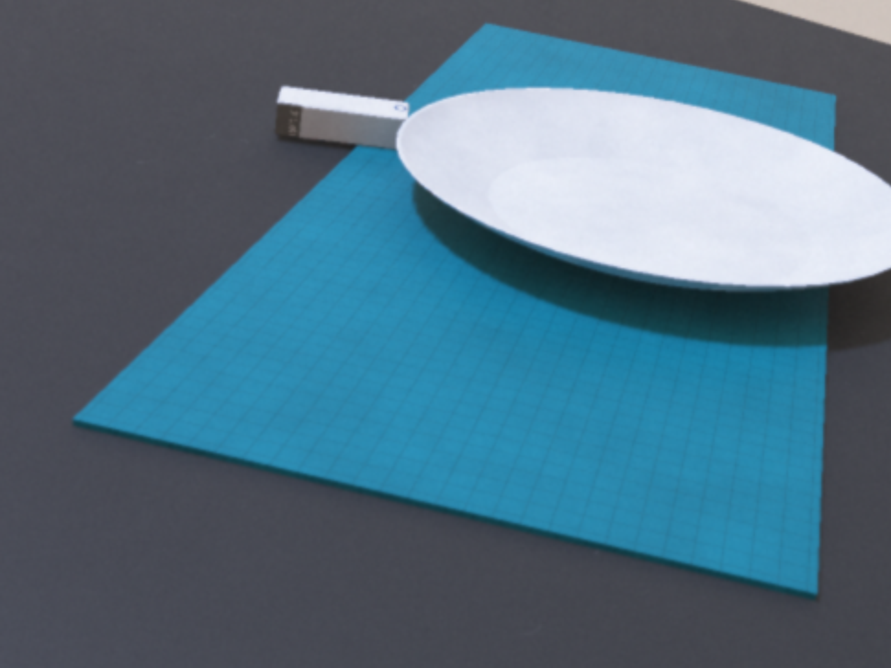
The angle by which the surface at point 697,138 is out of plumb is 65 degrees.
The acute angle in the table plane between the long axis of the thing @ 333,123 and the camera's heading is 86 degrees.
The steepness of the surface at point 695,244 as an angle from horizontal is 0 degrees.
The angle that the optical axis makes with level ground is 26 degrees.
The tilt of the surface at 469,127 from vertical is 64 degrees.
